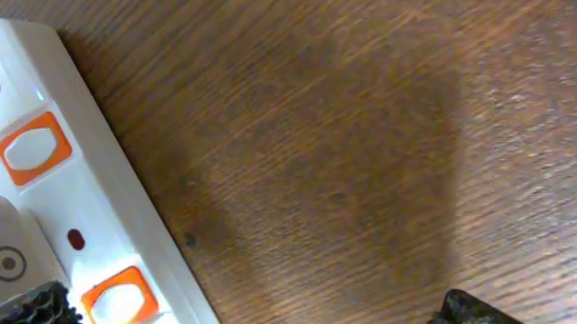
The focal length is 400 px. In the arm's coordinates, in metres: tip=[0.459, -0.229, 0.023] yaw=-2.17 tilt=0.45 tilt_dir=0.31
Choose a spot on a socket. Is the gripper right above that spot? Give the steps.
Socket: at (17, 175)
Where the gripper would land: (291, 261)
Offset right in the picture ≈ -0.081 m
Offset up in the picture ≈ 0.026 m
Picture right, in the arm's axes = (cos(yaw), sin(yaw)) = (cos(-2.17), sin(-2.17)) = (-0.564, -0.826)
Picture up, in the arm's axes = (-sin(yaw), cos(yaw)) = (0.826, -0.564)
Move = offset right * picture right + offset up * picture up = -0.081 * (-0.564, -0.826) + 0.026 * (0.826, -0.564) = (0.067, 0.052) m
New position = tip + move = (0.459, -0.229) + (0.067, 0.052) = (0.526, -0.177) m
Length of the move = sqrt(0.067^2 + 0.052^2) = 0.085 m
Lined up (within 0.02 m)? 0.085 >= 0.02, so no
